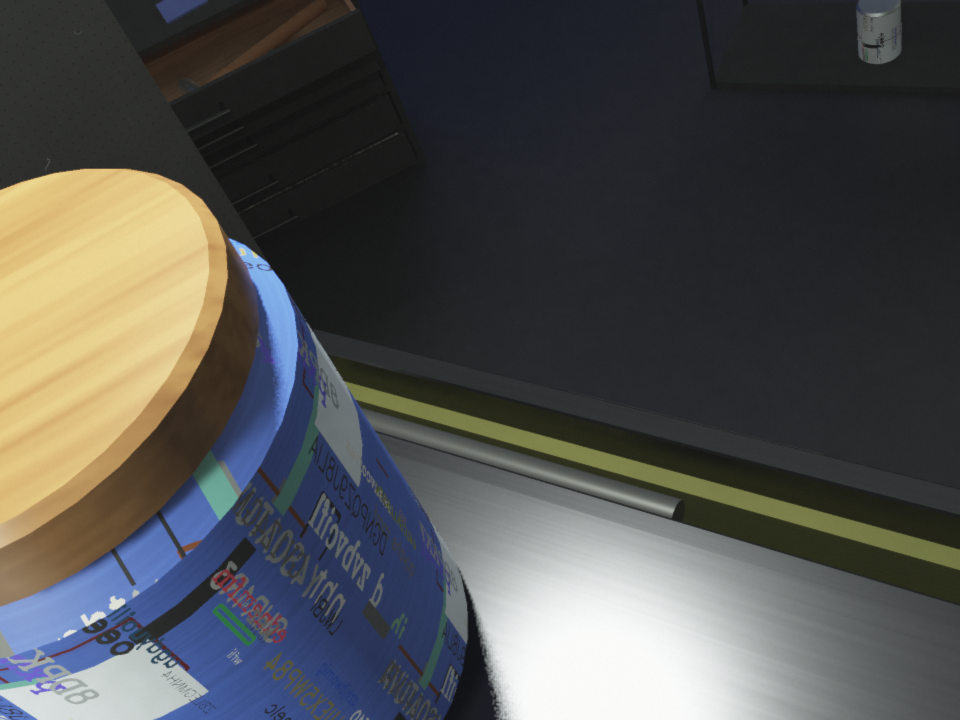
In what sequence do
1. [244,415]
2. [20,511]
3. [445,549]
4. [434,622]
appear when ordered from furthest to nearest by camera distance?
[445,549] → [434,622] → [244,415] → [20,511]

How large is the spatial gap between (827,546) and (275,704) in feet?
0.981

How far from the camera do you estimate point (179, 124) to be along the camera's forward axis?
2.976 ft

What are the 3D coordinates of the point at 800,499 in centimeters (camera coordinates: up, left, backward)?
(-5.4, -12.4, -43.3)

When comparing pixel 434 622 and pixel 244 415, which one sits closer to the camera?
pixel 244 415

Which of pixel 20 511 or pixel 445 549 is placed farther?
pixel 445 549

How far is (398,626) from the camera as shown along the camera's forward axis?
0.211 metres

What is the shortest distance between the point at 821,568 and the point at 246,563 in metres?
0.139

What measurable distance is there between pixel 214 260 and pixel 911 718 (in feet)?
0.505

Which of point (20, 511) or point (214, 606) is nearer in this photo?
point (20, 511)

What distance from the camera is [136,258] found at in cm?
17.4

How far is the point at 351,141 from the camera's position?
214.8 cm

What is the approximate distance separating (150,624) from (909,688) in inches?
5.65

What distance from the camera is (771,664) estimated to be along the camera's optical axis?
8.94 inches

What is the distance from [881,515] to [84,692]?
32.2cm

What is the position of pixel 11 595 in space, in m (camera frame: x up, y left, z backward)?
(-0.032, 0.064, -0.154)

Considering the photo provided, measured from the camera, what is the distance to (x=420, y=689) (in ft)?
0.731

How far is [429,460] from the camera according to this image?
0.302 meters

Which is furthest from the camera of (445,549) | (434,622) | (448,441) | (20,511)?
(448,441)

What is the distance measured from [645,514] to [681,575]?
0.095 feet

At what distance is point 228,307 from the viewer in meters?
0.166

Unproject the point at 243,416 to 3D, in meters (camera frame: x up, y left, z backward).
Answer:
(-0.009, 0.036, -0.169)

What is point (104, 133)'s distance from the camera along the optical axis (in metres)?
0.872
